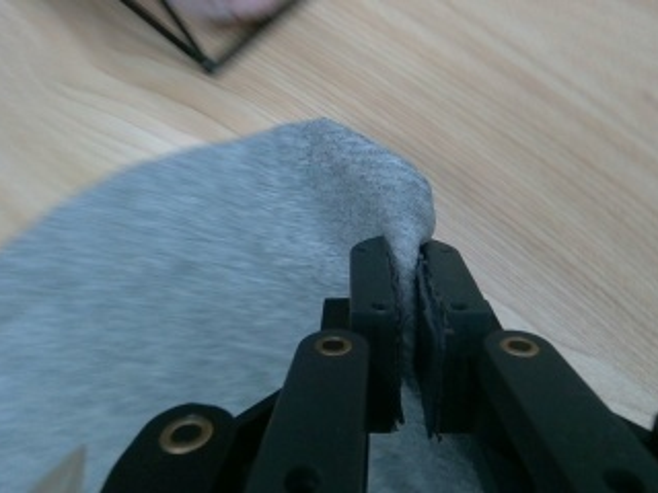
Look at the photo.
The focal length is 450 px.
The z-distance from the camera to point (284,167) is 15.9 cm.
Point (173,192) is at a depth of 16.1 cm.
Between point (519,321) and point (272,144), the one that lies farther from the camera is point (272,144).
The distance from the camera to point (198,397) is 12.7 cm.
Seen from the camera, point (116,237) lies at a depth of 15.6 cm.
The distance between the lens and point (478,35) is 17.4 cm.
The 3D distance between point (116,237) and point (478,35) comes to 15.5 cm.
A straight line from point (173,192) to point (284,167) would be 4.0 cm long.
